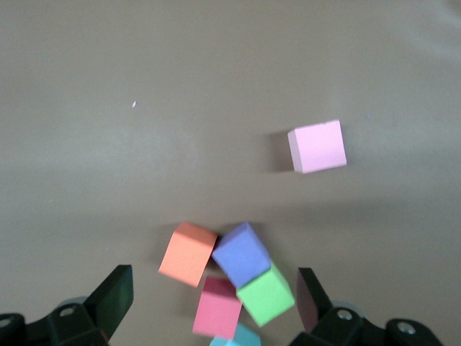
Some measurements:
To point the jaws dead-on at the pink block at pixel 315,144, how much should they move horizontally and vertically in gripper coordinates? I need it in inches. The in-plane displacement from the gripper axis to the pink block at pixel 315,144 amounts to 5 in to the right and 3 in up.
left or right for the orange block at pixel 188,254 Left for the orange block at pixel 188,254.
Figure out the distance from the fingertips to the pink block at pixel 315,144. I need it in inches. The fingertips are 10 in from the pink block at pixel 315,144.
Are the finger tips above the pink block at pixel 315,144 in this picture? No.
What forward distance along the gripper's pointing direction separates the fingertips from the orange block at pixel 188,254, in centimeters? Approximately 22 cm.
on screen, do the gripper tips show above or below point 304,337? The gripper tips appear above point 304,337 in the picture.
